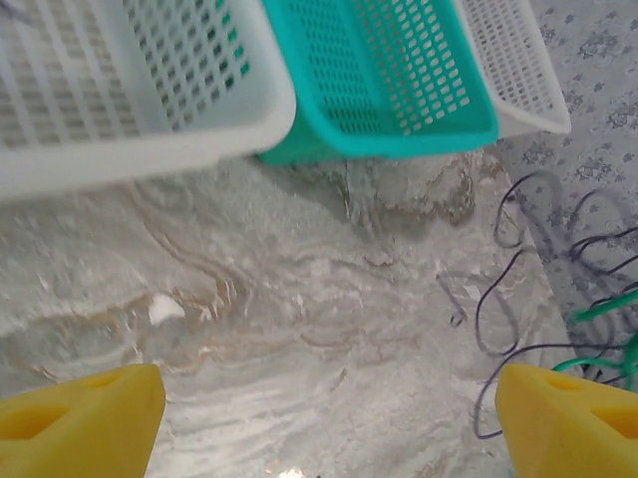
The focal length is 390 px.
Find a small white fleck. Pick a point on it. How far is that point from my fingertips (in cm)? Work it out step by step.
Where the fingertips would meet: pixel (329, 386), depth ≈ 9.3 cm
Small white fleck: pixel (164, 310), depth ≈ 24.4 cm
Forward = object depth − fingertip depth = 24.4 − 9.3 = 15.1 cm
Right of the fingertips ≈ -10.1 cm
Down from the fingertips ≈ 0.9 cm
Straight-line distance = √(forward² + right² + down²) = √(15.1² + (-10.1)² + 0.9²) = 18.2 cm
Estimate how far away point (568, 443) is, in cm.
6.8
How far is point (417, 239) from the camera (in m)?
0.43
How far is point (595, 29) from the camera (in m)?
0.58
